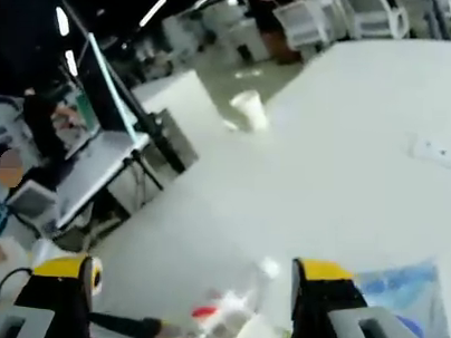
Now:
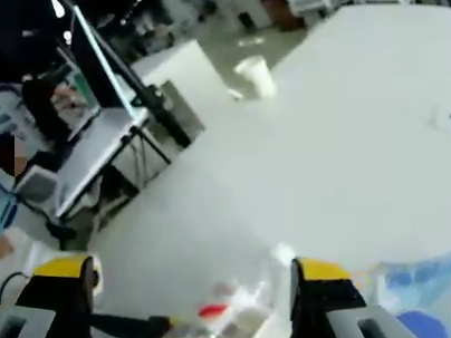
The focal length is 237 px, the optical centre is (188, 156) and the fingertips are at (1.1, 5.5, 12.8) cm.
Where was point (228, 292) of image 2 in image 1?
[218, 296]
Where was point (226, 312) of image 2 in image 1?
[215, 314]
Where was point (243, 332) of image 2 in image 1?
[231, 333]
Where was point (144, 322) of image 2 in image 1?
[139, 323]
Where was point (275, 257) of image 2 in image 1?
[262, 269]
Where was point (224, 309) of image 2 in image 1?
[215, 311]
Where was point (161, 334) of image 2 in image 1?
[154, 333]
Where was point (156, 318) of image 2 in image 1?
[149, 320]
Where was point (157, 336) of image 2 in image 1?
[151, 334]
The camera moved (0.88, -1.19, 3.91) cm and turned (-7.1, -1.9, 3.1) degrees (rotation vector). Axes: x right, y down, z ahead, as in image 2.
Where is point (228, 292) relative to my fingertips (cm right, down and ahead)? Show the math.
Match in image 1: (218, 296)
Lens distortion: noticeable, but triangulation still works here
With the camera's turn undone = (218, 296) rotated by (7.1, 1.9, -3.1) degrees = (230, 258)
Parallax in y = 258 - 292 = -34 px
Pixels from centre = 258 - 156 = 102 px
Depth = (focal length × move down - pixels from centre × move ahead) / parallax = (237 × (-1.19) - 102 × 3.91) / (-34) = (-282.03 - 398.82) / (-34) = -680.85 / (-34) = 20.0 cm
Right of the camera ≈ 3.8 cm
Down from the camera ≈ 13.3 cm
From the fingertips = (right, down, depth) - fingertips = (3.8, 13.3, 20.0) - (1.1, 5.5, 12.8) = (2.7, 7.8, 7.2) cm
Would the fingertips close on that exact spot? no
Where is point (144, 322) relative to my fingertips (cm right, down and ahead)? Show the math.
Match in image 1: (139, 323)
Lens distortion: noticeable, but triangulation still works here
With the camera's turn undone = (139, 323) rotated by (7.1, 1.9, -3.1) degrees = (158, 284)
Parallax in y = 284 - 322 = -38 px
Pixels from centre = 284 - 156 = 128 px
Depth = (focal length × move down - pixels from centre × move ahead) / parallax = (237 × (-1.19) - 128 × 3.91) / (-38) = (-282.03 - 500.48) / (-38) = -782.51 / (-38) = 20.6 cm
Right of the camera ≈ -4.8 cm
Down from the camera ≈ 18.0 cm
From the fingertips = (right, down, depth) - fingertips = (-4.8, 18.0, 20.6) - (1.1, 5.5, 12.8) = (-5.9, 12.5, 7.8) cm
Would the fingertips close on that exact spot? no
